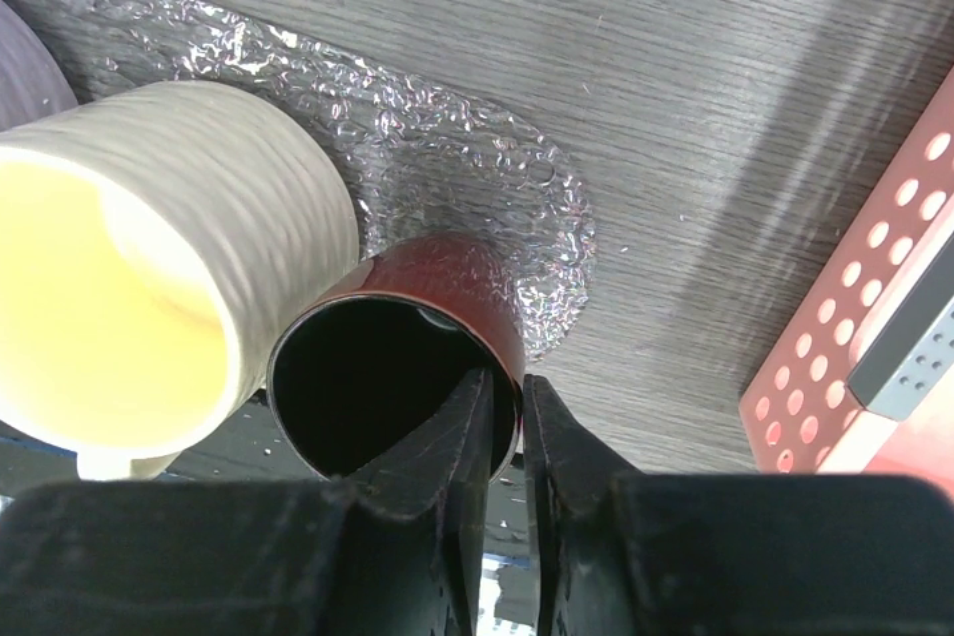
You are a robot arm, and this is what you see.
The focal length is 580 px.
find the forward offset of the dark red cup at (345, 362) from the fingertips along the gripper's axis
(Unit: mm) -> Roughly 22 millimetres ahead of the tips.
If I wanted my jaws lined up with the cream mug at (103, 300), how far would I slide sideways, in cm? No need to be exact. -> 14 centimetres left, more or less.
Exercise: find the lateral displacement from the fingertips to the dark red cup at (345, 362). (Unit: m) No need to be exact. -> Probably 0.05 metres left.
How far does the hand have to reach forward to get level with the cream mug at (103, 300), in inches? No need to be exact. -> About 2 inches along the axis.
